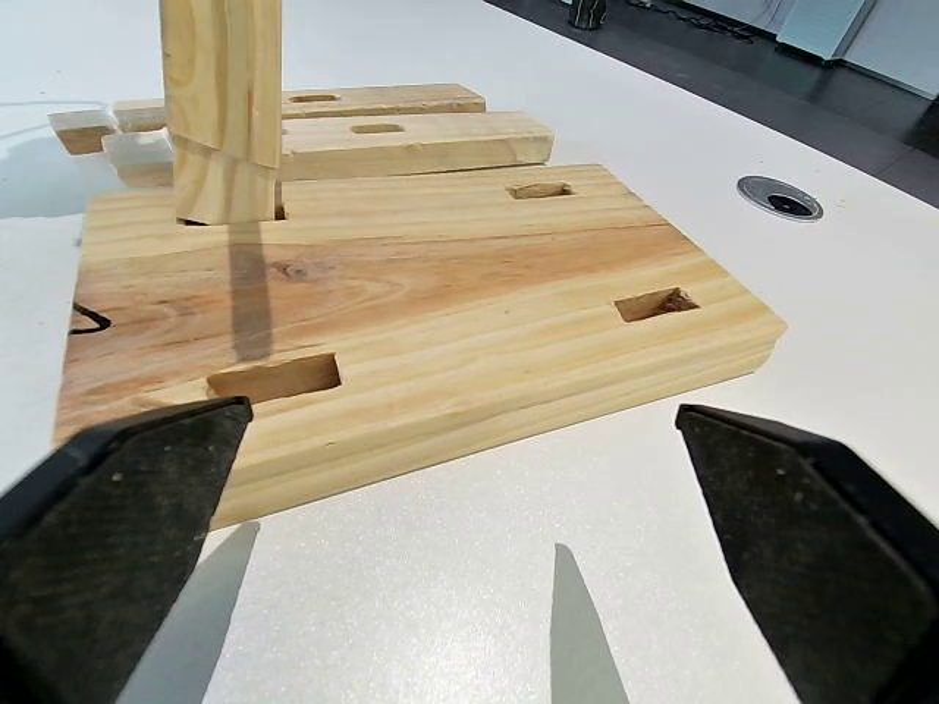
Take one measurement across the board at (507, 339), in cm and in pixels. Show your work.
Physical span ~ 24.1 cm
Edge pixels: (63, 367), (782, 322)
Apparent span = sqrt((782 - 63)**2 + (367 - 322)**2) = 720 px
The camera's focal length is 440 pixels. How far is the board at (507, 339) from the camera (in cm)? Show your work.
Depth = focal length * physical span / apparent span = 440 * 24.1 / 720 = 14.7 cm
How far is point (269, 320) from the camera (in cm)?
14.2
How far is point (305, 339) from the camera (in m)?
0.138
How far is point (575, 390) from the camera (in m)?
0.146
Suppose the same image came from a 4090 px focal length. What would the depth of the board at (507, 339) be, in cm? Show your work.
Depth = focal length * physical span / apparent span = 4090 * 24.1 / 720 = 136.9 cm
